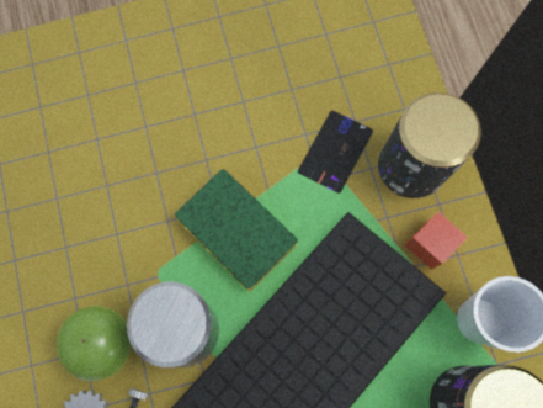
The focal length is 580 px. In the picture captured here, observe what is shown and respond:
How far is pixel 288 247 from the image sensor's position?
1.956 feet

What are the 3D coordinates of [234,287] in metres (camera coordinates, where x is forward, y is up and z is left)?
(0.610, -0.090, 0.040)

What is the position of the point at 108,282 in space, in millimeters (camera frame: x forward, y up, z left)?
(609, -86, 176)

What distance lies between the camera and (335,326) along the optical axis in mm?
587

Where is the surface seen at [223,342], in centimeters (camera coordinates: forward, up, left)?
(59.4, -14.4, 5.0)

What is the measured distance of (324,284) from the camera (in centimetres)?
59.6

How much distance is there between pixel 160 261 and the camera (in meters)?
0.62

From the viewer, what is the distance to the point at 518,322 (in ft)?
1.88

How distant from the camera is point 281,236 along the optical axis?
599mm

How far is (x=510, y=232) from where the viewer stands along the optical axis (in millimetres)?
1290

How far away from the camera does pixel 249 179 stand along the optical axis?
25.38 inches

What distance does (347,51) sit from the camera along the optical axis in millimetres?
691
